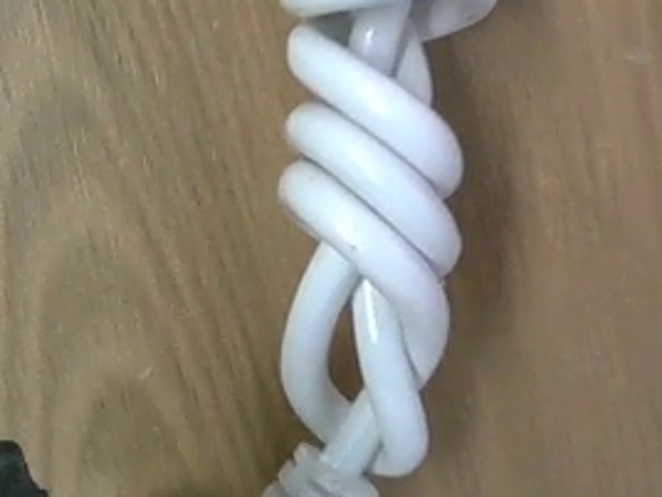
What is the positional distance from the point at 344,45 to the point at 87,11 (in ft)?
0.126

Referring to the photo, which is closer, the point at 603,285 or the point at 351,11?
the point at 351,11

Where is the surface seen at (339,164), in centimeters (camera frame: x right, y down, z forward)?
(0.1, -1.0, 12.1)

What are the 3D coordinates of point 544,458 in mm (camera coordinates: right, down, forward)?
(35, 34, 157)

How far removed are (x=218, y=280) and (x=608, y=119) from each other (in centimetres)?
6.5

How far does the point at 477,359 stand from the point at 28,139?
7.3 cm

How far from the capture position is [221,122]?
0.143 metres

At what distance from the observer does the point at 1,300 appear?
0.144 metres

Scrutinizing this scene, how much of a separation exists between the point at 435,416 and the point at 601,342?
29 millimetres

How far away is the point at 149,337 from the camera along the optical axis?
147 millimetres

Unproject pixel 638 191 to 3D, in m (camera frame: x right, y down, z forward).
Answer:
(0.050, -0.009, 0.152)

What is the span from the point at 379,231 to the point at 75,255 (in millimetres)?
50

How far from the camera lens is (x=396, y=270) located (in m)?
0.120

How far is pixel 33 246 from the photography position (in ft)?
0.469

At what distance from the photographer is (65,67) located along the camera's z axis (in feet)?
0.459

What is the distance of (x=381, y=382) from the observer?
0.418ft

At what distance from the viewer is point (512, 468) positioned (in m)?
0.156

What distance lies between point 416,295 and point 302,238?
0.030m

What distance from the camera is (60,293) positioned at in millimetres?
144
